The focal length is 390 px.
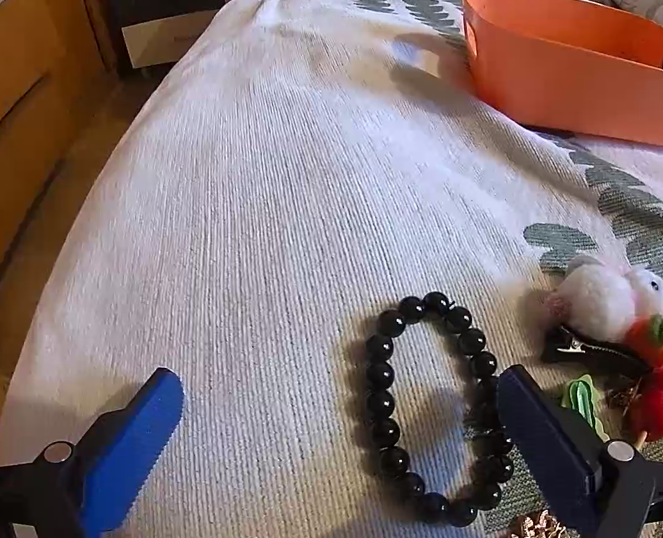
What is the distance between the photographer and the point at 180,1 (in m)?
0.957

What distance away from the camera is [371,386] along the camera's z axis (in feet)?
0.390

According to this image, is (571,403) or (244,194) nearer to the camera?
(571,403)

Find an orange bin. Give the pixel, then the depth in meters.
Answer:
[580, 66], 0.173 meters

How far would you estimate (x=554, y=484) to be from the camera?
0.069 meters

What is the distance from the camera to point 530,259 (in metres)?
0.158

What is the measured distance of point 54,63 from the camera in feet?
2.109

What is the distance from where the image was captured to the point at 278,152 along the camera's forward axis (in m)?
0.197

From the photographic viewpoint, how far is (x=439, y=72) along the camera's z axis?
0.252 metres

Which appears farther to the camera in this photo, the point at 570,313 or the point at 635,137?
the point at 635,137

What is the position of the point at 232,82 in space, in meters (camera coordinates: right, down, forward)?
(-0.072, -0.135, 0.260)

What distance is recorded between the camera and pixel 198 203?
0.595ft

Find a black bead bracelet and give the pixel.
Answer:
(430, 405)

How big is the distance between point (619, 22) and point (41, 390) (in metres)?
0.485

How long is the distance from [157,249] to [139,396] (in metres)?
0.091

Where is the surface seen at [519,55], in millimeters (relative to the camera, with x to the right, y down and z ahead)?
(110, -123, 187)

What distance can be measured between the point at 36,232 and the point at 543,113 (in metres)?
1.033

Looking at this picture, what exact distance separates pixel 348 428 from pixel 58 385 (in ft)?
0.400
